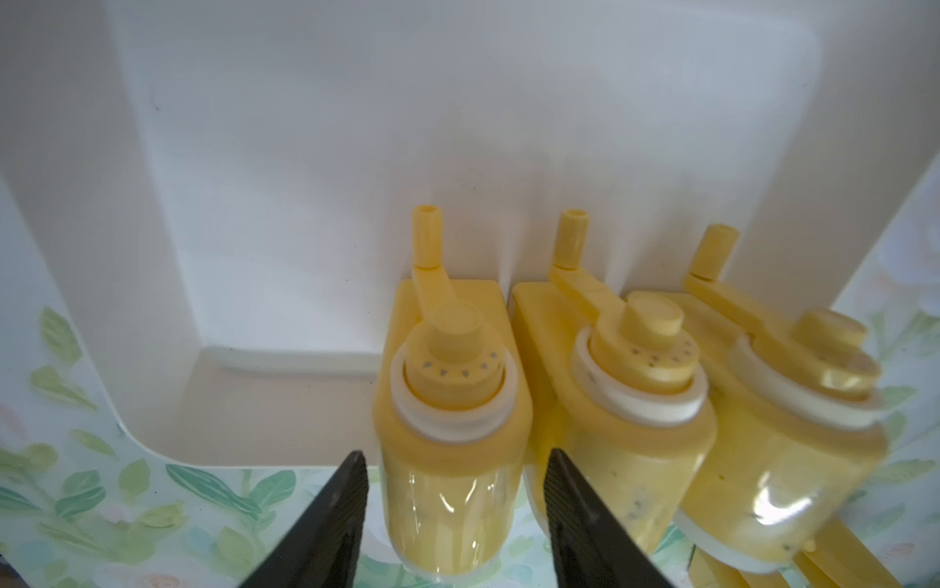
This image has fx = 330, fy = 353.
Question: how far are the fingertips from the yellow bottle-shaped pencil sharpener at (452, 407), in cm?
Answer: About 2.7 centimeters.

